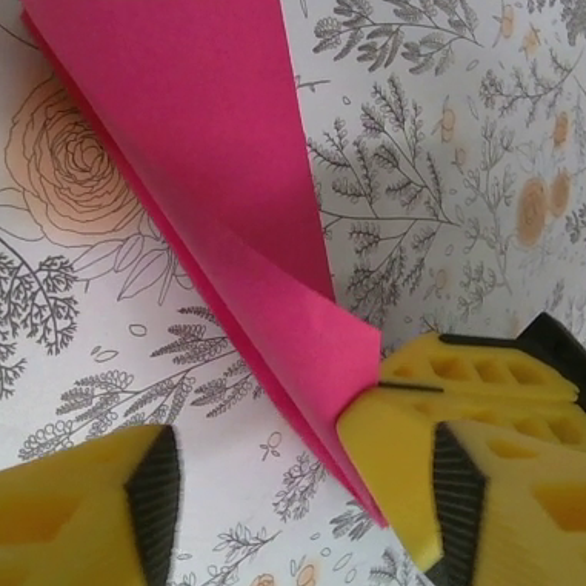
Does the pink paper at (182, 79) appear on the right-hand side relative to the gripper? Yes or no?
no

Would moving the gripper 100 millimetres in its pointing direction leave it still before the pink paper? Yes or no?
no

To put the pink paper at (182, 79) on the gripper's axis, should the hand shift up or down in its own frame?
up

